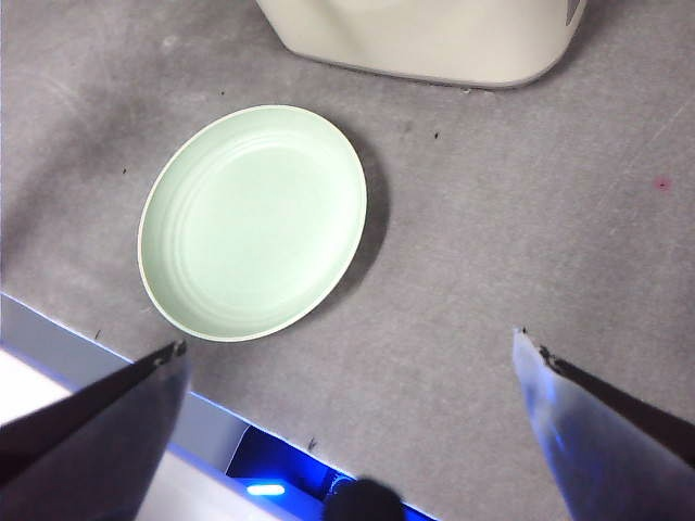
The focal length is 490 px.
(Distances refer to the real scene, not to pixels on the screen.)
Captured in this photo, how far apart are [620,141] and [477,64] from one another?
0.111m

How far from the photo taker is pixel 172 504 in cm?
35.7

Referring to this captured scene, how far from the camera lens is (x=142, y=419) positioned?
0.341 ft

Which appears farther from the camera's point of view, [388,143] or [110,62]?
[110,62]

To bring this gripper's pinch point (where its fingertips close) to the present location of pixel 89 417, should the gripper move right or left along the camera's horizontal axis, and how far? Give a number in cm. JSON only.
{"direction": "left", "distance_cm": 4.7}

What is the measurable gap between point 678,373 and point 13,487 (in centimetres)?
32.2

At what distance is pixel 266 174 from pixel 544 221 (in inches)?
8.72

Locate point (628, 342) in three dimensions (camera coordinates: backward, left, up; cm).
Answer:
(-29.9, -16.5, -5.1)

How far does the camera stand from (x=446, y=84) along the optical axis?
383 mm

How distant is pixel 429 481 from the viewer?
12.19 inches

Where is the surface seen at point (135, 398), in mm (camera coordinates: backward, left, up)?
(-101, 45, -29)

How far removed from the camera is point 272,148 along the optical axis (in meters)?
0.414

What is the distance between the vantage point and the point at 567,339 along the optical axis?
310mm

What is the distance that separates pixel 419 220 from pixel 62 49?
1.553 ft

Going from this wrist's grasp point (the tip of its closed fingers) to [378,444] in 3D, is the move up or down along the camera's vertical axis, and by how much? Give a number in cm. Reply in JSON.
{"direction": "down", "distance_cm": 9.7}

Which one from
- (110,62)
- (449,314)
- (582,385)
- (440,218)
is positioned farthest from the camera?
(110,62)

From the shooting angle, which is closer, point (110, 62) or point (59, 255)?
point (59, 255)

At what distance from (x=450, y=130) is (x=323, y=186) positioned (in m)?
0.107

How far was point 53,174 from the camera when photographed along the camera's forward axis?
496 mm

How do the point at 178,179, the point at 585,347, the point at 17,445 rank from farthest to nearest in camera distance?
the point at 178,179, the point at 585,347, the point at 17,445

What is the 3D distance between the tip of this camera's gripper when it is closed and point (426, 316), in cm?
21.3

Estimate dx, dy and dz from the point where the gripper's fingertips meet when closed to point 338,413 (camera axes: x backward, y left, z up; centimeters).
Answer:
(-20.6, 1.2, -8.1)

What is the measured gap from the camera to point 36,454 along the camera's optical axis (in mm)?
75

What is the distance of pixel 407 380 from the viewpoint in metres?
0.332

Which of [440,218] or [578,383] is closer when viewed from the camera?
[578,383]

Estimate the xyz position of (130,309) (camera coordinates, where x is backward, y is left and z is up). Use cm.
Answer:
(-41.8, 19.2, -4.3)

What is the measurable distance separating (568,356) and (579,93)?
0.621ft
